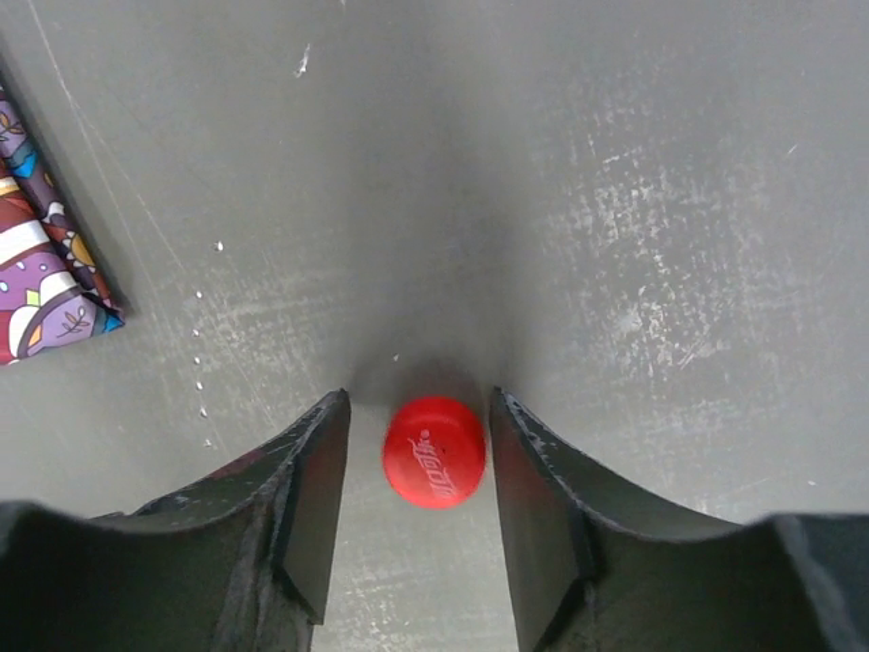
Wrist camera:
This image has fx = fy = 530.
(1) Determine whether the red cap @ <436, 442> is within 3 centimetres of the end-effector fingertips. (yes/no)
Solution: Yes
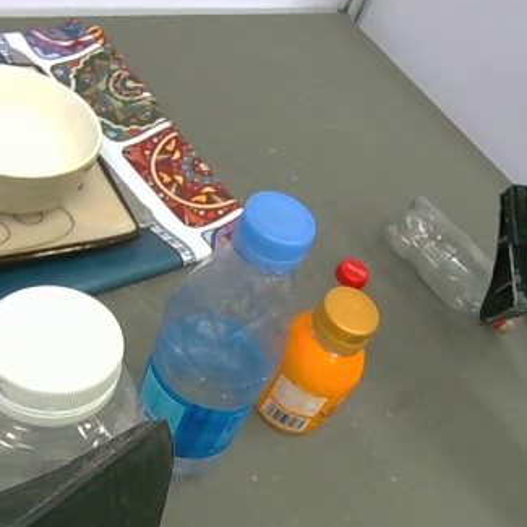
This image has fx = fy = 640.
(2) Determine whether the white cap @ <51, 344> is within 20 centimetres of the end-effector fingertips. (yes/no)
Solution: Yes
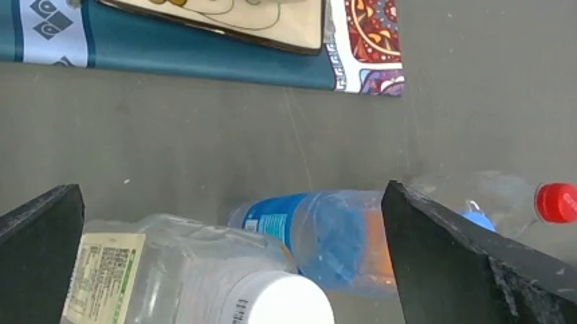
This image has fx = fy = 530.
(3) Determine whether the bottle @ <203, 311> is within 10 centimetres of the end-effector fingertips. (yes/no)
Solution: Yes
